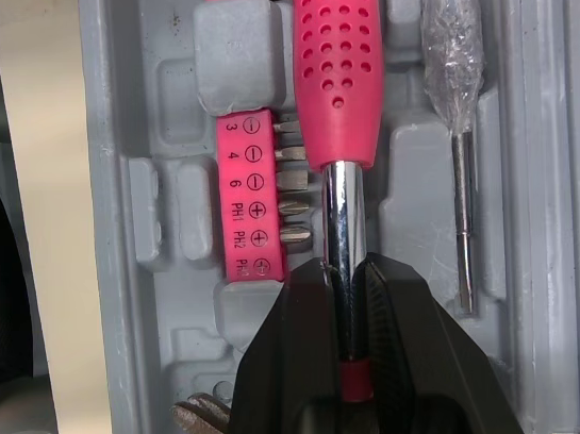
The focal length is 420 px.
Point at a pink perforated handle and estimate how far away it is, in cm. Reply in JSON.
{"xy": [337, 31], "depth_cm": 9.6}
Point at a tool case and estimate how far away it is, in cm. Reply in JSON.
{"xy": [171, 63], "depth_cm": 12.4}
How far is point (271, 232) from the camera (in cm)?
11.3
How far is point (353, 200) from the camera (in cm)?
9.7
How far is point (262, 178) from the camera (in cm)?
11.3
